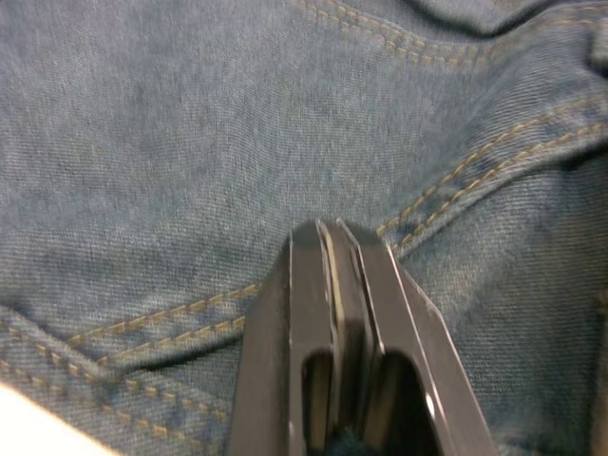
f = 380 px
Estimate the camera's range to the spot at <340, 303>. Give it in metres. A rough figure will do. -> Approx. 0.06 m.
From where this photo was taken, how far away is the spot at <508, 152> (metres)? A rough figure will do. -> Approx. 0.09 m.
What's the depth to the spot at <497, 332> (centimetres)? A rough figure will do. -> Approx. 9 cm.
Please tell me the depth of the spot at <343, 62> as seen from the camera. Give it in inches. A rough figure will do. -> Approx. 5 in.
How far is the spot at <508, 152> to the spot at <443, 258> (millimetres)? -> Approx. 31 mm.
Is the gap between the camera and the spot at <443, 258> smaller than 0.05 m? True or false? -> False.
